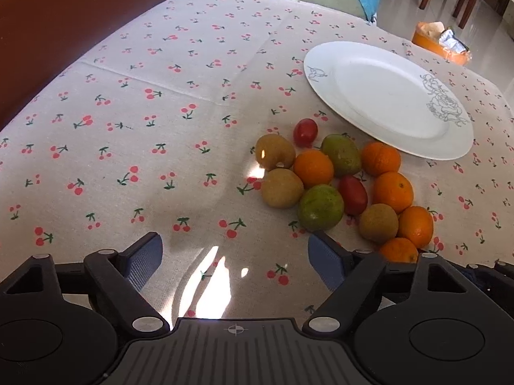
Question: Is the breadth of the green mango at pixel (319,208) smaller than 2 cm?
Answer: no

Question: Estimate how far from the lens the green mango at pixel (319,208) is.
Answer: Along the camera's viewing axis, the green mango at pixel (319,208) is 17.9 cm out.

